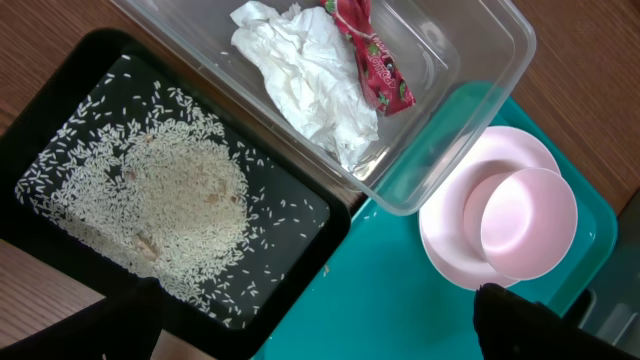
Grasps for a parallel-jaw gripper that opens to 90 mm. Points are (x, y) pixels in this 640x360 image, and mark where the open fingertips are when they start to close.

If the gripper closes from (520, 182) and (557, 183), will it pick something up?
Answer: No

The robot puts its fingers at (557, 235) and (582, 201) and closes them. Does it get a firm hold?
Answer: No

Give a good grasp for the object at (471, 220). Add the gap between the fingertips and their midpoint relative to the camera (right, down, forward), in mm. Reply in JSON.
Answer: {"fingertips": [[528, 206], [554, 166]], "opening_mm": 56, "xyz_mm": [252, 6, 368]}

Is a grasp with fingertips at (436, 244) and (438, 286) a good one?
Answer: No

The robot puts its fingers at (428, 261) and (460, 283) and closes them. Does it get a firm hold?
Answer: No

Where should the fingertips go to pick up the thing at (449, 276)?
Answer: [[428, 276], [447, 256]]

